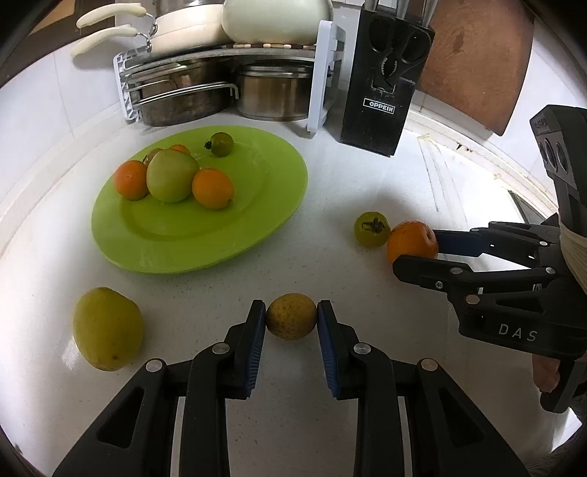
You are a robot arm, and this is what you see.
Query: How far away from the viewer does the spot at (x=275, y=78) sit?
Result: 258mm
Query: Of the spot at (x=372, y=125) and the spot at (x=310, y=255), is the latter farther from the camera?
Result: No
Query: Along the viewing direction, how far away is the spot at (x=273, y=370)?
Result: 118mm
Query: If I drew a straight line from the spot at (x=372, y=125) to the spot at (x=190, y=346), how long would it be?
Result: 312mm
Query: Looking at this photo, what's the depth of the spot at (x=286, y=275)?
Result: 158mm
